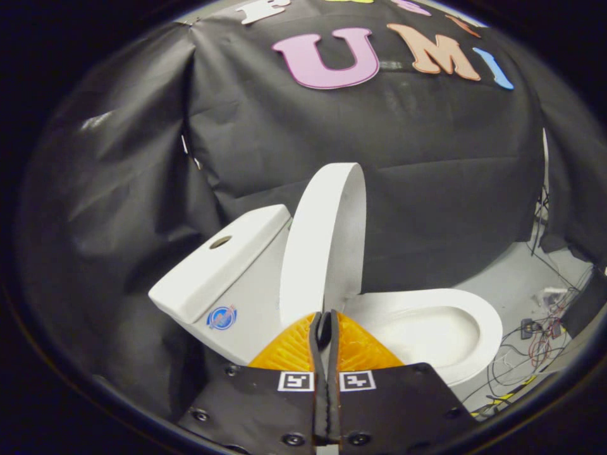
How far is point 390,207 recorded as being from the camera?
62.5 cm

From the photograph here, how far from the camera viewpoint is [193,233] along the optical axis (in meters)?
0.50

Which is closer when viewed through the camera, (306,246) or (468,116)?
(306,246)

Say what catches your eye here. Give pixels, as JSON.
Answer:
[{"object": "dark box", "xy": [590, 297]}, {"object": "lid", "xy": [325, 240]}, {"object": "grey floor", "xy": [508, 278]}]

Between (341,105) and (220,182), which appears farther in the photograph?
(220,182)

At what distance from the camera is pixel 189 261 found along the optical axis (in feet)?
1.02

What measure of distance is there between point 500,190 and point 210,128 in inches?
42.87

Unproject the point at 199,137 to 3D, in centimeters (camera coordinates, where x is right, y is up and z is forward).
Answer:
(-36.4, 35.0, 58.1)

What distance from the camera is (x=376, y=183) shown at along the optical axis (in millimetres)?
598

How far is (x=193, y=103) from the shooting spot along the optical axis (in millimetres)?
522

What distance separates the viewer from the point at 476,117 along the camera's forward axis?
0.42 metres

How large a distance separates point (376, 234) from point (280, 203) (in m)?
0.34

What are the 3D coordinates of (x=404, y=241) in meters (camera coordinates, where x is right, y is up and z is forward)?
(0.356, -0.056, 0.673)

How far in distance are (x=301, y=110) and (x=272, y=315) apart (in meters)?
0.61

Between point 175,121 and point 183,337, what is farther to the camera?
point 175,121

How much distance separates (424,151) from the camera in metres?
0.52

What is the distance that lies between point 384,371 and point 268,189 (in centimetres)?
65.0

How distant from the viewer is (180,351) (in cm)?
32.1
